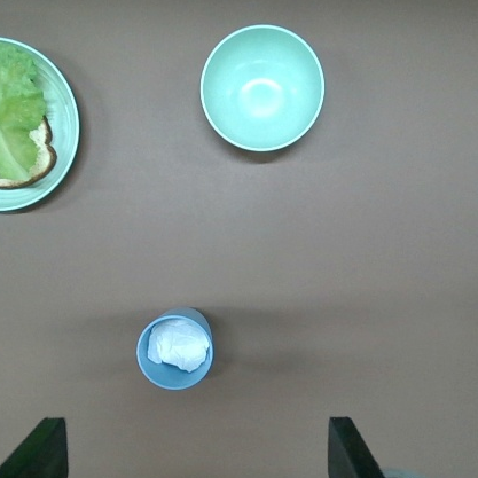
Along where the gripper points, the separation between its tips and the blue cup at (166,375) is 32 cm.
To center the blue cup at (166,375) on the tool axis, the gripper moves 6 cm left and 9 cm down.
